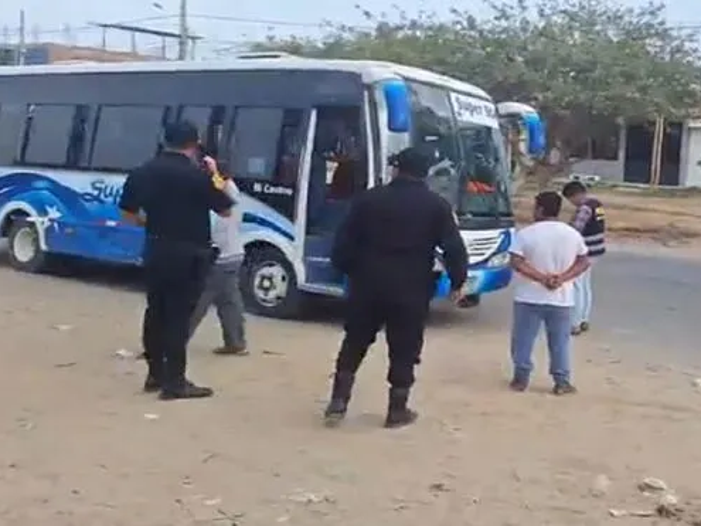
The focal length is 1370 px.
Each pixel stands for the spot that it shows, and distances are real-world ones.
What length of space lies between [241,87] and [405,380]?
22.6 ft

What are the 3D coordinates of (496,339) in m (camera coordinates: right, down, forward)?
(1.34, 0.70, 12.49)

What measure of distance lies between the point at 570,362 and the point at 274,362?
2.23 m

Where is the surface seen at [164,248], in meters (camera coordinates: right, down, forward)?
(-1.12, -0.09, 8.31)

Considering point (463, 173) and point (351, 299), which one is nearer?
point (351, 299)

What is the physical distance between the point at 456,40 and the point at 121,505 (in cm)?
3342

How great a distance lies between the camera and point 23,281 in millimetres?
15748

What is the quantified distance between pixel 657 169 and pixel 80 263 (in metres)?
36.1

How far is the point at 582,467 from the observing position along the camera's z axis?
23.2 ft

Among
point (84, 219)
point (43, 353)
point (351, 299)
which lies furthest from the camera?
point (84, 219)

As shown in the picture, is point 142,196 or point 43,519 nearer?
point 43,519

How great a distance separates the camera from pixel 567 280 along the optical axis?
9296 mm

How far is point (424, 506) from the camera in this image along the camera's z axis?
20.4 ft

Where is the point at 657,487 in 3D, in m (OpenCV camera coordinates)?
(1.50, 1.09, 6.63)

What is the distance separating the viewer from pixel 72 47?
63.6 metres

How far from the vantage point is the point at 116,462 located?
694 cm

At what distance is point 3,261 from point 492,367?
30.6 ft

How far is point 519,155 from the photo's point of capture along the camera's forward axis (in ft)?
51.6

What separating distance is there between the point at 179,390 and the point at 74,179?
25.2 feet

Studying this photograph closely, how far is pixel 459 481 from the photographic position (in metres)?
6.69

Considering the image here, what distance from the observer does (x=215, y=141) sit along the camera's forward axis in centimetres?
1429

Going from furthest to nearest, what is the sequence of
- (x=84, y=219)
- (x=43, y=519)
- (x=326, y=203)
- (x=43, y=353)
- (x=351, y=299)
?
(x=84, y=219), (x=326, y=203), (x=43, y=353), (x=351, y=299), (x=43, y=519)

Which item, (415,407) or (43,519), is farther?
(415,407)
